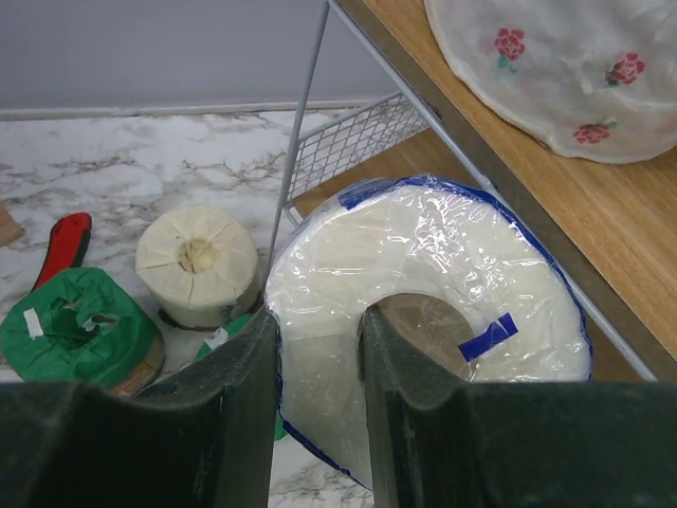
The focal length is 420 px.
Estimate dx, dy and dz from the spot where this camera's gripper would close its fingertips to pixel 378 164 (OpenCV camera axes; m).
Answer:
(0.035, -0.091, 0.174)

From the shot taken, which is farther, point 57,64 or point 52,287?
point 57,64

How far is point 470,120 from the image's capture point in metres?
0.130

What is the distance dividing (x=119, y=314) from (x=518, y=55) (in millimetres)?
359

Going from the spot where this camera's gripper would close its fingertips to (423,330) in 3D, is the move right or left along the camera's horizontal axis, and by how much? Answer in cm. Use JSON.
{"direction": "right", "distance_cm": 3.4}

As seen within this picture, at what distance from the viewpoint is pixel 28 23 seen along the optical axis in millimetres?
457

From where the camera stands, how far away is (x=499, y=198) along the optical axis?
5.30 inches

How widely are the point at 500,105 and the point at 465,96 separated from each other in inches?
0.44

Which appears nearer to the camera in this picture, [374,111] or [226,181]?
[226,181]

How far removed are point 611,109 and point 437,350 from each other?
88mm

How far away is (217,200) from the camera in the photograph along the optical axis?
21.87 inches

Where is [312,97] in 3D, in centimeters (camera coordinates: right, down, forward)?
(-4.5, -25.0, 65.4)

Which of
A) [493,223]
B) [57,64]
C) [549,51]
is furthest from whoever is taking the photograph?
[57,64]

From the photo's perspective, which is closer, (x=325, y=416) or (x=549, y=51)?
(x=549, y=51)

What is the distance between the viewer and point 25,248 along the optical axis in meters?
0.482

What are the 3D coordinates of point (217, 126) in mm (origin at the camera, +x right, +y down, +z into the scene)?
(-179, -188, 599)

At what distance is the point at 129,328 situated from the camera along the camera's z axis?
361 mm

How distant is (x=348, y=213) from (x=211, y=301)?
11.63 inches

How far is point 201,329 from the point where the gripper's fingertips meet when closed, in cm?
36.7

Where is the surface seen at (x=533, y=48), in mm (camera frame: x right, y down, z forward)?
(52, -57, 112)

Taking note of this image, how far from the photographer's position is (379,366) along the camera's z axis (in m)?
0.088

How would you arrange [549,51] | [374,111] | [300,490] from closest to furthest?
[549,51]
[300,490]
[374,111]

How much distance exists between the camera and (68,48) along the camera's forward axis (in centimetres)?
49.2

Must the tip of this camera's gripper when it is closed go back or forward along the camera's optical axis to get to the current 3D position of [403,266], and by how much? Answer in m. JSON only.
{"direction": "back", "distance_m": 0.018}

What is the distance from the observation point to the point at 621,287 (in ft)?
0.390

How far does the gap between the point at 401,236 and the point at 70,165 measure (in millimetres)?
556
